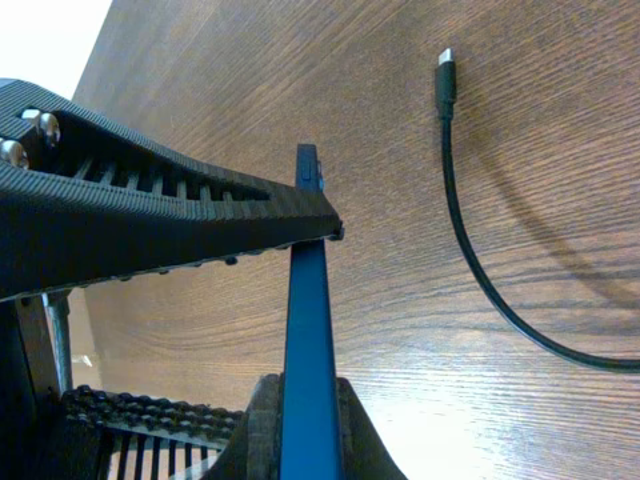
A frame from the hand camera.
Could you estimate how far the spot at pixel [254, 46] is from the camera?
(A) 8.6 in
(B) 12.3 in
B
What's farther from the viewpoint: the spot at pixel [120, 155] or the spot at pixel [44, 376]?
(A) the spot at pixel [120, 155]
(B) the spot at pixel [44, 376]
B
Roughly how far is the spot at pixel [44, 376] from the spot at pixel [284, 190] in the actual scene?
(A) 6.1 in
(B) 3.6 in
B
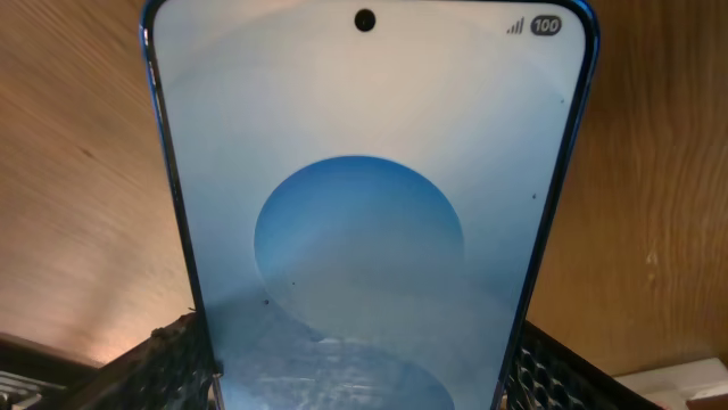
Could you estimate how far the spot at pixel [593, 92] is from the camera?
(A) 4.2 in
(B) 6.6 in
B
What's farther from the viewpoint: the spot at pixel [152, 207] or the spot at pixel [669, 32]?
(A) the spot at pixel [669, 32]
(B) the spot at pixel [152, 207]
B
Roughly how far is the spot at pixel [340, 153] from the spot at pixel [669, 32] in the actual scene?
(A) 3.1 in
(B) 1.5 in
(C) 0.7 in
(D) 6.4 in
D
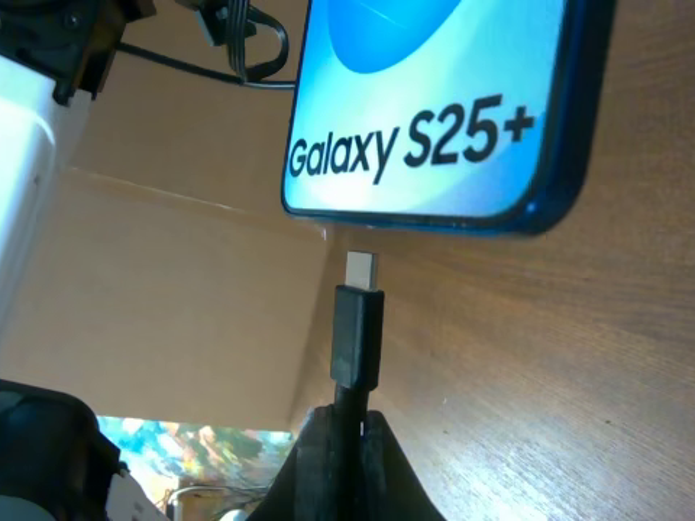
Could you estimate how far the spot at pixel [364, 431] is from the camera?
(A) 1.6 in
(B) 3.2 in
B
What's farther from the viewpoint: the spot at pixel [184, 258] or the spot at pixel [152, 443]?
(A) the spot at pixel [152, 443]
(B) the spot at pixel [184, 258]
A
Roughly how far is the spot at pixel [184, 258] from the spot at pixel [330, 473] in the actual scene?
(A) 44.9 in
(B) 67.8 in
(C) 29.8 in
C
